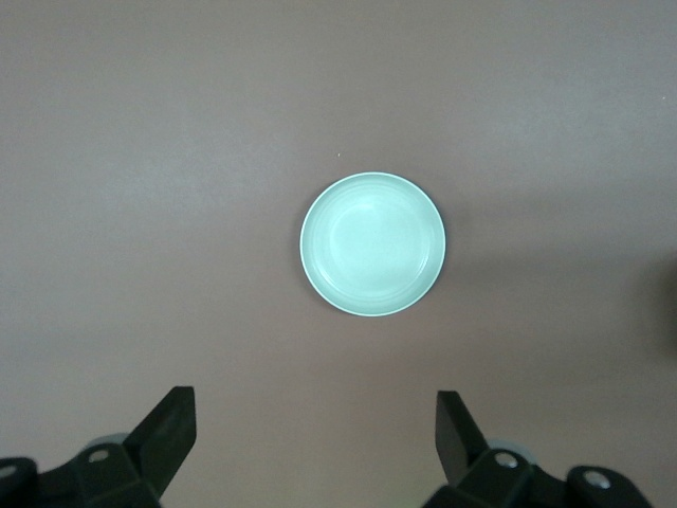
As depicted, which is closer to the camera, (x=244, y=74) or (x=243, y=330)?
(x=244, y=74)

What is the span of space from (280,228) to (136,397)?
1.056 ft

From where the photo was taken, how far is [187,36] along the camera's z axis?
50.0 cm

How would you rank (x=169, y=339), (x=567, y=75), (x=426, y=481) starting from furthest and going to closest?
(x=426, y=481) > (x=169, y=339) > (x=567, y=75)

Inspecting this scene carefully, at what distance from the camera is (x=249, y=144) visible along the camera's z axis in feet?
1.703

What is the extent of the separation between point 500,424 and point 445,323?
0.169 m

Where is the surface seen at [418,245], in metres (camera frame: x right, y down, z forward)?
(0.099, -0.019, 0.530)

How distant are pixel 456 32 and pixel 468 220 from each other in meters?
0.228

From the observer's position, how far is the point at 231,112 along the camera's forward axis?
513 mm

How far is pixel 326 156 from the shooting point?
20.50 inches

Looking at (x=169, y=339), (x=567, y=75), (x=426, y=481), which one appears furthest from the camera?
(x=426, y=481)

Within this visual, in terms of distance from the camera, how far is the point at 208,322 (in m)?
0.559

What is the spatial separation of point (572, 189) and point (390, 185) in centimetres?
22.9

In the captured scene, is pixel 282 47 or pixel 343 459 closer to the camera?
pixel 282 47

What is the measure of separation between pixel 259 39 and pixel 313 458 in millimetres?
563

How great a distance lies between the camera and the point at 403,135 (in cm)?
51.3

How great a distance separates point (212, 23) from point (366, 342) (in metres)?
0.448

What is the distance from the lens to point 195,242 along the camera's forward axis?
54.2 cm

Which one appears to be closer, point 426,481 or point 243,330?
point 243,330

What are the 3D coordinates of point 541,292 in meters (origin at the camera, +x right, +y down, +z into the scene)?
(0.263, 0.043, 0.538)

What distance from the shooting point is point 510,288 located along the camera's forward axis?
53.8 cm

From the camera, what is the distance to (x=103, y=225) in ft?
1.776

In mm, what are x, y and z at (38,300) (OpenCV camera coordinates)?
(-418, 56, 562)
